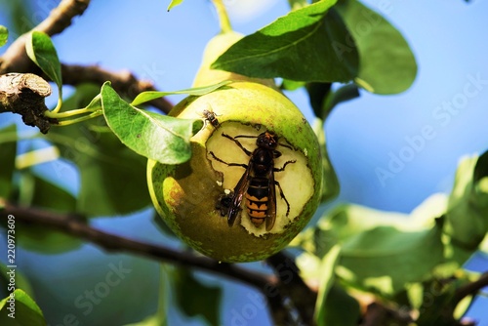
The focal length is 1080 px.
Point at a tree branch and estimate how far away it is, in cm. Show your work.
Location: (116, 80)
Edge pixels: (61, 66), (172, 104)
Span in pixels = sqrt((172 - 61)**2 + (104 - 66)**2) = 117 px
Physical span ~ 4.1 cm
Distance from the camera = focal length * physical span / span in pixels = 1080 * 4.1 / 117 = 37.8 cm
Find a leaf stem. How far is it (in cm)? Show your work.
Location: (67, 113)
Edge pixels: (44, 115), (96, 110)
Span in pixels = sqrt((96 - 44)**2 + (115 - 110)**2) = 52 px
Physical span ~ 1.4 cm
Distance from the camera = focal length * physical span / span in pixels = 1080 * 1.4 / 52 = 29.1 cm
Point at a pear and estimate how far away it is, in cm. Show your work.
Location: (218, 179)
Edge pixels: (231, 261), (241, 36)
Span in pixels = sqrt((241 - 231)**2 + (261 - 36)**2) = 225 px
Physical span ~ 6.2 cm
Distance from the camera = focal length * physical span / span in pixels = 1080 * 6.2 / 225 = 29.8 cm
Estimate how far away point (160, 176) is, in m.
0.299
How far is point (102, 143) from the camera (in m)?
0.430
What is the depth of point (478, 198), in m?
0.396
